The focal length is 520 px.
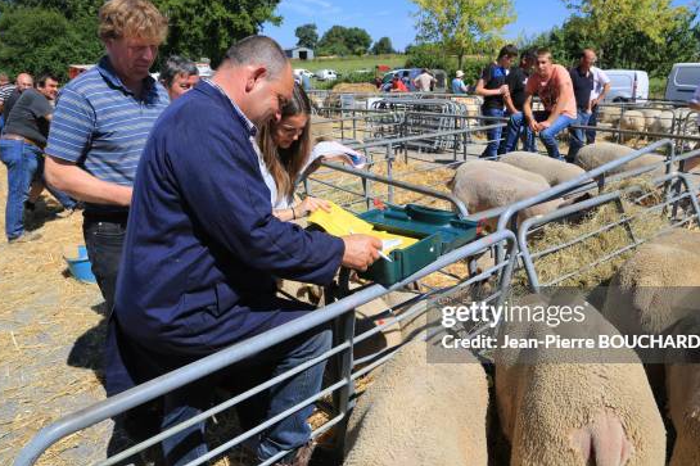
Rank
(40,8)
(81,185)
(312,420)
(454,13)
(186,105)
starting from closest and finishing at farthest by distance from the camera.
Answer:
1. (186,105)
2. (81,185)
3. (312,420)
4. (454,13)
5. (40,8)

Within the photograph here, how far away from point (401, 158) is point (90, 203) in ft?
29.4

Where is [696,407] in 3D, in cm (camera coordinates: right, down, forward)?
(149, 75, 222)

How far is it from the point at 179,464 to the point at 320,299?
1.51 m

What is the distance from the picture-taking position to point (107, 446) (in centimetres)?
310

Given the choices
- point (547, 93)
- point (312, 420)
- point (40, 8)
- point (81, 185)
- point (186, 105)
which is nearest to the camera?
point (186, 105)

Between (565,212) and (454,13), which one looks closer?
(565,212)

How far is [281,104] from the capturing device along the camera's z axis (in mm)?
2021

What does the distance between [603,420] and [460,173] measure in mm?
4294

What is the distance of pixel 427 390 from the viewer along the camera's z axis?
89.1 inches

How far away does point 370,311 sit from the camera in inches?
131

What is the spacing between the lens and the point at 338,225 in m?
2.31

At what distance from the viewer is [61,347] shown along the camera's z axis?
14.2 feet

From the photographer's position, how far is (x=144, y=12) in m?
2.61

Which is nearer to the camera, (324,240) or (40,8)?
(324,240)

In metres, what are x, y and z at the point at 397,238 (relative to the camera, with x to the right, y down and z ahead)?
(0.21, 0.02, 2.32)

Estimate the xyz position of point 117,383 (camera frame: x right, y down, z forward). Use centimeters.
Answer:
(-98, 63, 220)

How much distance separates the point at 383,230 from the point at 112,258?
1.51 metres

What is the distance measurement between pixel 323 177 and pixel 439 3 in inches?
1003

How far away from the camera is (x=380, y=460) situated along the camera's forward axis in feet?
6.29

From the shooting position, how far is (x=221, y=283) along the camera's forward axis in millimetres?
1917

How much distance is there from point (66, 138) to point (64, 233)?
542 centimetres

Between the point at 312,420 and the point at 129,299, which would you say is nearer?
the point at 129,299
